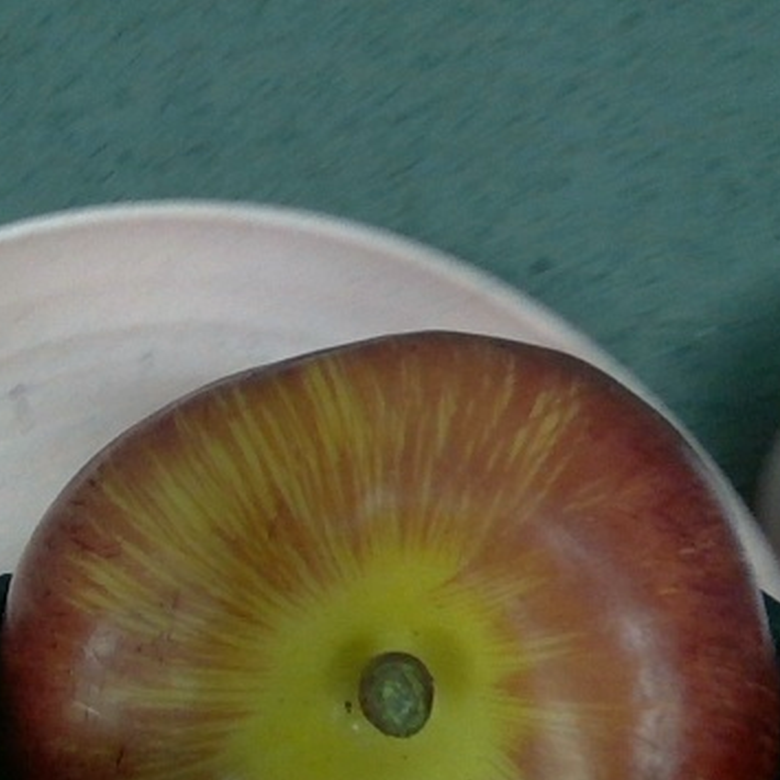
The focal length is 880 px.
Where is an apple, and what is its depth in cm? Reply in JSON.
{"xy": [392, 669], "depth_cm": 7.0}
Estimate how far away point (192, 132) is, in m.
0.21
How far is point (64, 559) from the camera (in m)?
0.08
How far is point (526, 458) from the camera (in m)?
0.07
